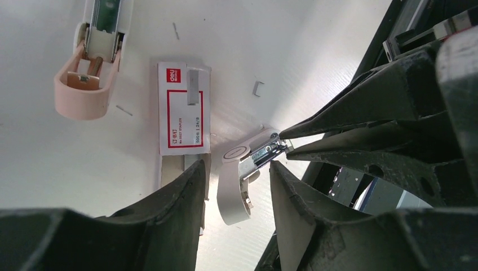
Along the gripper's pointing direction, the small white stapler seen at [264, 149] lies ahead of the fingertips by 0.042 m.
The left/right gap between the gripper fingers and the small white stapler seen at [264, 149] measures 0.022 m right.
